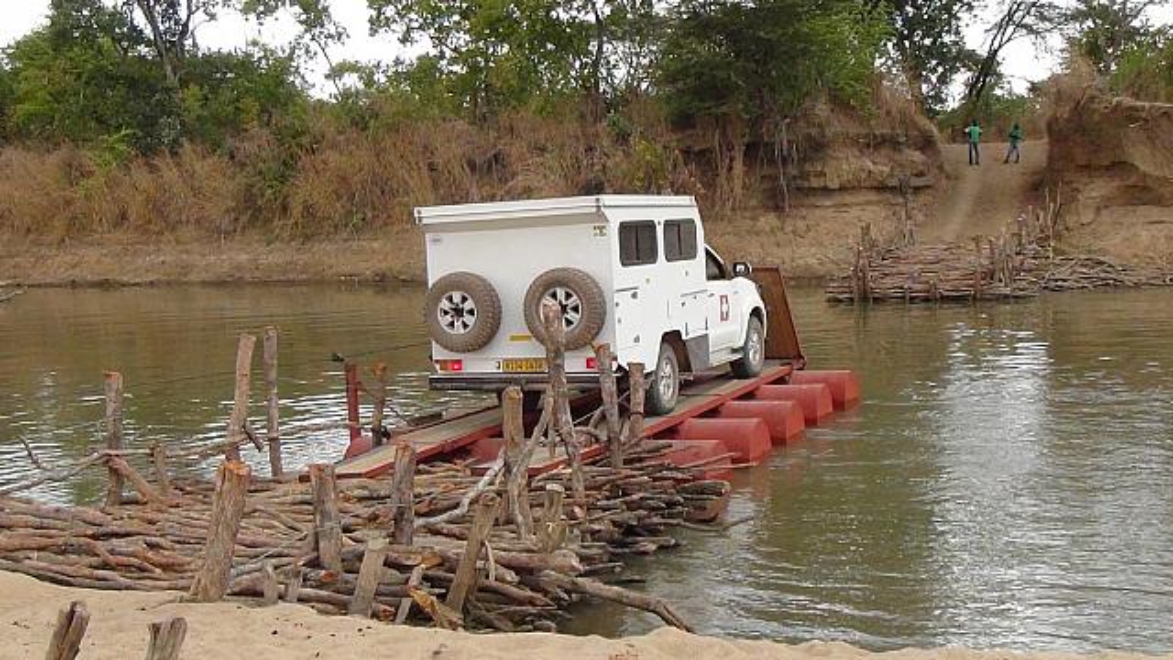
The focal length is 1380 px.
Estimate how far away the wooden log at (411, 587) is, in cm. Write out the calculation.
Opposite edges: (420, 565), (399, 624)
Physical span ≈ 35.4 cm
Span in the image = √((420 - 399)² + (624 - 565)²) = 63 px
Depth = focal length · physical span / span in the image = 1380 · 35.4 / 63 = 775.4 cm
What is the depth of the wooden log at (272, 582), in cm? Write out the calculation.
Opposite edges: (270, 561), (272, 604)
Physical span ≈ 23.8 cm
Span in the image = √((272 - 270)² + (604 - 561)²) = 43 px
Depth = focal length · physical span / span in the image = 1380 · 23.8 / 43 = 763.8 cm
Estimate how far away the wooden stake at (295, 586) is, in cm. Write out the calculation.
Opposite edges: (298, 565), (290, 602)
Physical span ≈ 21.7 cm
Span in the image = √((298 - 290)² + (602 - 565)²) = 38 px
Depth = focal length · physical span / span in the image = 1380 · 21.7 / 38 = 788.1 cm
